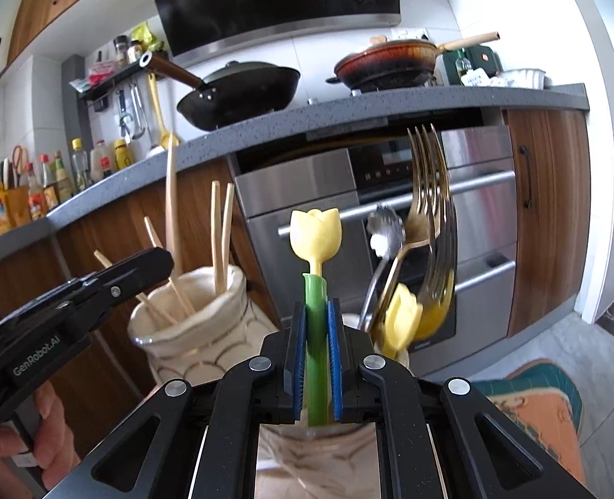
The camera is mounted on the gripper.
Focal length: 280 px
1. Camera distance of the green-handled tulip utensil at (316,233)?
14.2 cm.
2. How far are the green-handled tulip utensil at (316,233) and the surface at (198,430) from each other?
10.6 cm.
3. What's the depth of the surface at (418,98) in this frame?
39.2 cm.
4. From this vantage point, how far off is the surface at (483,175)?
47.0 cm.
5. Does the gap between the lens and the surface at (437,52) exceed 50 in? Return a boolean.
False
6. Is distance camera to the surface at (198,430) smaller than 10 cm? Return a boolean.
True
